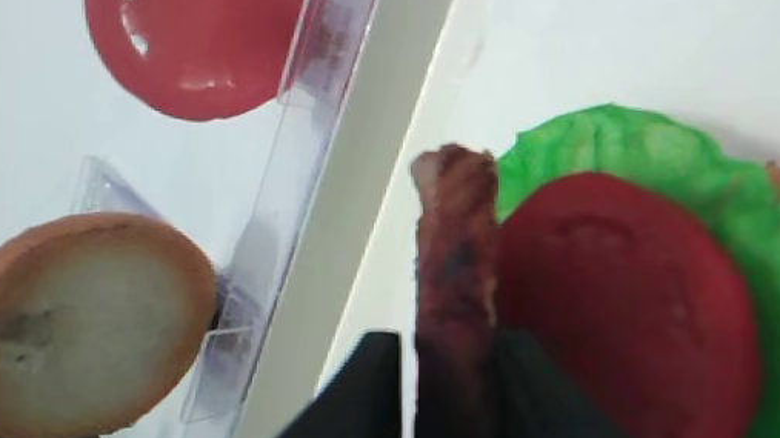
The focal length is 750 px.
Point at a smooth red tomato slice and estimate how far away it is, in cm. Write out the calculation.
Location: (614, 274)
Opposite edges: (522, 204), (756, 408)
Size in the image = √((756 - 522)² + (408 - 204)²) = 310 px
Real size ≈ 6.8 cm
Depth = focal length · real size / size in the image = 750 · 6.8 / 310 = 16.5 cm
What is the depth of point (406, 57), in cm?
24.7
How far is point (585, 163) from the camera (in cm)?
18.5
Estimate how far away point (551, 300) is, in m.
0.17
